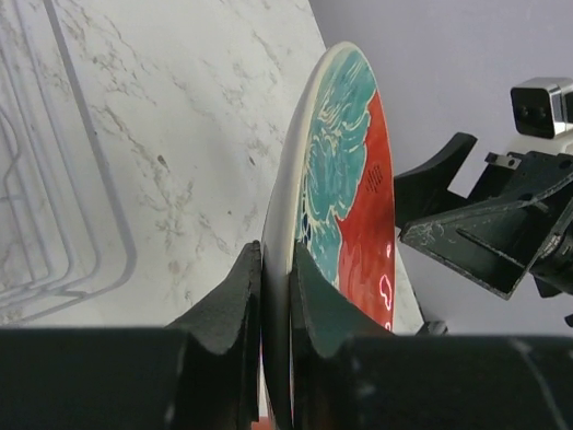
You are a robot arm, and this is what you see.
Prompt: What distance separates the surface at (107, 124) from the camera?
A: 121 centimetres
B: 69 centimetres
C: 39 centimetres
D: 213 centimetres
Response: C

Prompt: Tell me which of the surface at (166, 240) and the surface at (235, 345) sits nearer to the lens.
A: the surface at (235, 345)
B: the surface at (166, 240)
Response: A

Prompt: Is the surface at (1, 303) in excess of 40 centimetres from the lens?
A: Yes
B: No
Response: B

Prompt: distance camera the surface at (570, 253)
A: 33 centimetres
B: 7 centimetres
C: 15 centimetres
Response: A

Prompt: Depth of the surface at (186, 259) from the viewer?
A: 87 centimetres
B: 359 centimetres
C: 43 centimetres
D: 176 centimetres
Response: C

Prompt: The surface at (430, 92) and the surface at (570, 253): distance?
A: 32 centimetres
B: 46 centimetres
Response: B

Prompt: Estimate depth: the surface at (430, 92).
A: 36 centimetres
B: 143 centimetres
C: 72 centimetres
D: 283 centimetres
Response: C

